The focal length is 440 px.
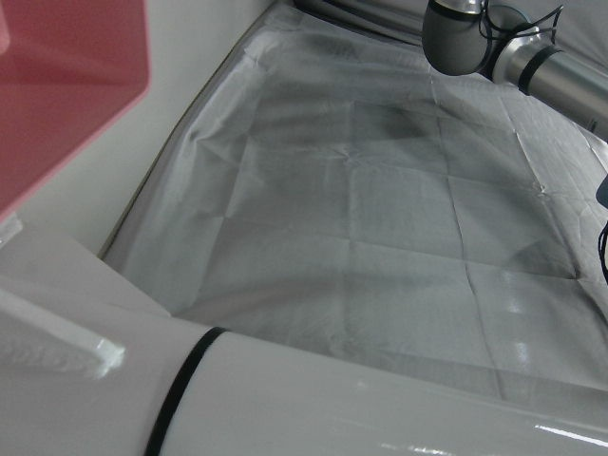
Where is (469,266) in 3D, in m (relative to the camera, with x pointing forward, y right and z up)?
(0.644, 0.241, -0.057)

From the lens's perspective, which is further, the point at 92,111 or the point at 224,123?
the point at 224,123

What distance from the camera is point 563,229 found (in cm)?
76.4

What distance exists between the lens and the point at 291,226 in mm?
626

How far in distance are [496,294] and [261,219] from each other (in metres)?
0.348

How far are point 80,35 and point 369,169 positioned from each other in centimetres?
51.8

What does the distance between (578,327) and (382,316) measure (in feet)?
0.962

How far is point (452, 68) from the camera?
32.06 inches

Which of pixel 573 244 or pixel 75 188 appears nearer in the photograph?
pixel 75 188

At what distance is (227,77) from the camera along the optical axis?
84.5 centimetres

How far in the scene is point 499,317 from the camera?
58.9 centimetres

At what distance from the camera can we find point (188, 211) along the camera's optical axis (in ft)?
2.016

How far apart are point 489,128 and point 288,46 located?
19.25 inches

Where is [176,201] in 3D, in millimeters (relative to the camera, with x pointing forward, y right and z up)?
(616, -182, 37)

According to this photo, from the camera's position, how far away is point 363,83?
976mm

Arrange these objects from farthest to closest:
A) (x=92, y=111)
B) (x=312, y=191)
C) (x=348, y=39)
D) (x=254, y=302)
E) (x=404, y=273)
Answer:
(x=348, y=39) → (x=312, y=191) → (x=404, y=273) → (x=254, y=302) → (x=92, y=111)

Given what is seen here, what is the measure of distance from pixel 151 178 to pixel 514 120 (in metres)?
0.819

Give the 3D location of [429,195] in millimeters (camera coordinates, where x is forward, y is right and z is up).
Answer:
(744, 211, 56)

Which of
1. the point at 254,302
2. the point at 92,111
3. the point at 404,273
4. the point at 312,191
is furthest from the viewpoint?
the point at 312,191

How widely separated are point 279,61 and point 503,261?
0.619m

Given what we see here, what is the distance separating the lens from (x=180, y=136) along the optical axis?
700 millimetres

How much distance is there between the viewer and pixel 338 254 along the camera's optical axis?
60.6 centimetres

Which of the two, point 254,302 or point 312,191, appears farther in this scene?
point 312,191
